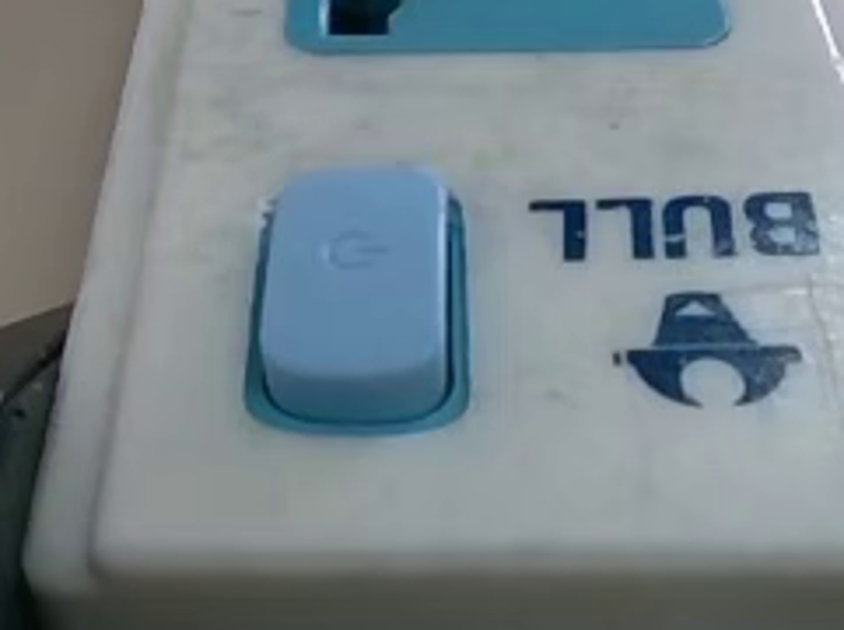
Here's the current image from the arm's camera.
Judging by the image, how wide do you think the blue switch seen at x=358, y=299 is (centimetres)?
Best guess: 1.2 centimetres.
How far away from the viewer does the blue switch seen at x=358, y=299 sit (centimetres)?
8.0 centimetres.
